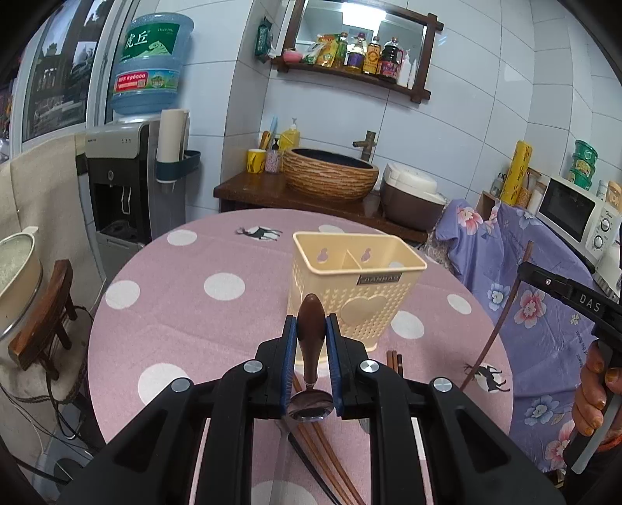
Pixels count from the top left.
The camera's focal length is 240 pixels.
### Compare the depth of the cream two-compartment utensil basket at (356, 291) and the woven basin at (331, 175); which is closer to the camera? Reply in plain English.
The cream two-compartment utensil basket is in front.

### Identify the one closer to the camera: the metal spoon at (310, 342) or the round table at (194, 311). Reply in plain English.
The closer one is the metal spoon.

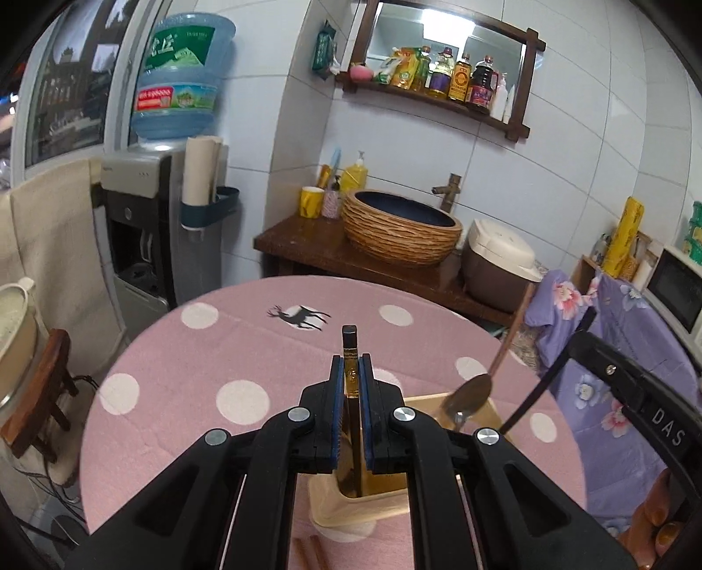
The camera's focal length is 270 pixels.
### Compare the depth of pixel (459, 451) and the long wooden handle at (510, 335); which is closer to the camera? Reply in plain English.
Pixel (459, 451) is in front.

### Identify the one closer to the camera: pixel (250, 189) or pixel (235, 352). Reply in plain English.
The closer one is pixel (235, 352).

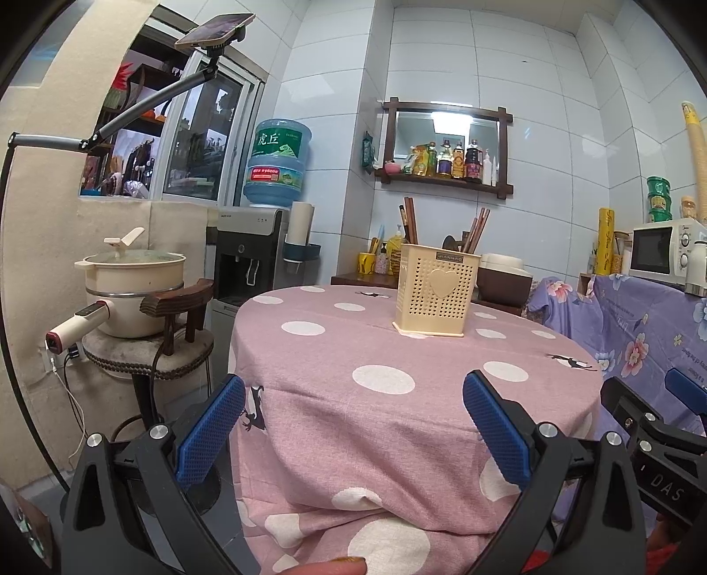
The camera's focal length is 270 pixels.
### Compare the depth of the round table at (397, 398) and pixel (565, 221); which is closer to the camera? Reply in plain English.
The round table at (397, 398) is in front.

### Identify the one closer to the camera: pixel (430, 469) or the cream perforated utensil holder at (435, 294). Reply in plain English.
The closer one is pixel (430, 469).

